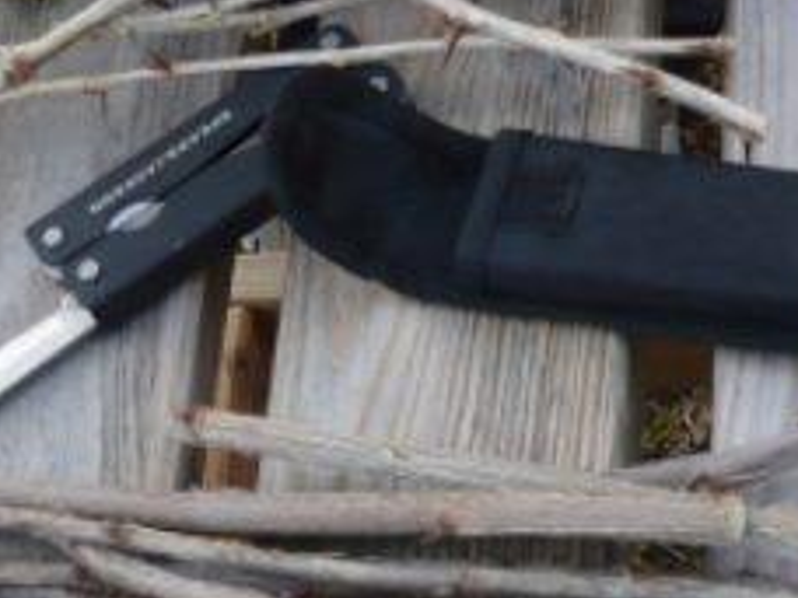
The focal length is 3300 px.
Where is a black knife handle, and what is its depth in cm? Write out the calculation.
Pixel: (183, 225)
Edges: (82, 302), (393, 71)
Size in pixels = sqrt((393 - 82)^2 + (302 - 71)^2) = 387 px
True size ≈ 10.9 cm
Depth = focal length * true size / size in pixels = 3300 * 10.9 / 387 = 92.9 cm
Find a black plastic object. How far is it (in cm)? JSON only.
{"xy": [575, 225], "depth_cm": 87.8}
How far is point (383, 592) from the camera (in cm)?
85.5
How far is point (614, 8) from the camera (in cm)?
93.7
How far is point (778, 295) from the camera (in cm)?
84.8
